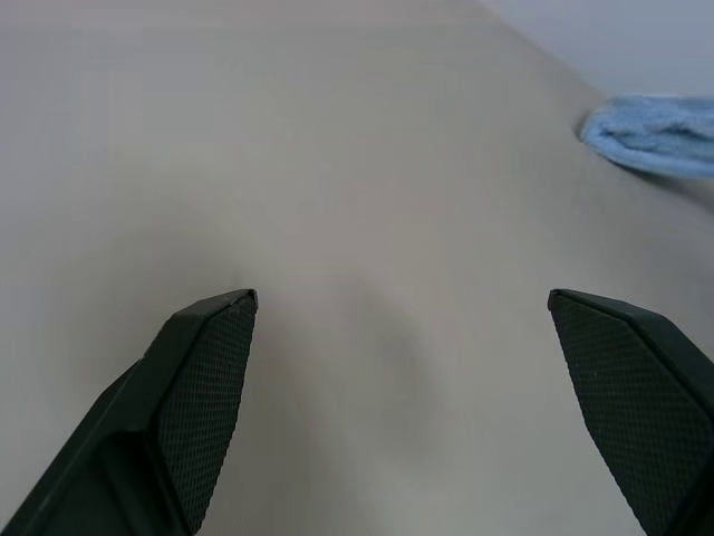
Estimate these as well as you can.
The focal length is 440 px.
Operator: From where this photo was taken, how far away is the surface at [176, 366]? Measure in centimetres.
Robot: 6.5cm
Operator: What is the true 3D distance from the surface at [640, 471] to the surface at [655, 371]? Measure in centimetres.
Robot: 1.7cm
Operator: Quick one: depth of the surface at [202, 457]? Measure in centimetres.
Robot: 7.1cm
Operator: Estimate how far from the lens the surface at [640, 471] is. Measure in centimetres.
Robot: 7.0cm
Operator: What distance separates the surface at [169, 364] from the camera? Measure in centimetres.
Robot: 6.5cm
